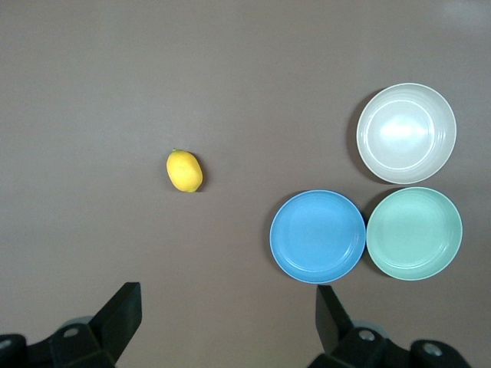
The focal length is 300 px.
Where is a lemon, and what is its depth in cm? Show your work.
Location: (185, 172)
Edges: (173, 149), (194, 191)
Span in the image = √((194 − 173)² + (191 − 149)²) = 47 px
True span ≈ 8.9 cm
Depth = focal length × true span ÷ span in the image = 300 × 8.9 ÷ 47 = 56.8 cm
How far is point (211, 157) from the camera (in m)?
0.620
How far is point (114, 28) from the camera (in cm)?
59.3
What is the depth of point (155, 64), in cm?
60.0
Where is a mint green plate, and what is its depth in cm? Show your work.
Location: (415, 225)
Edges: (367, 233), (462, 233)
Span in the image = 462 − 367 = 95 px
True span ≈ 19.4 cm
Depth = focal length × true span ÷ span in the image = 300 × 19.4 ÷ 95 = 61.3 cm
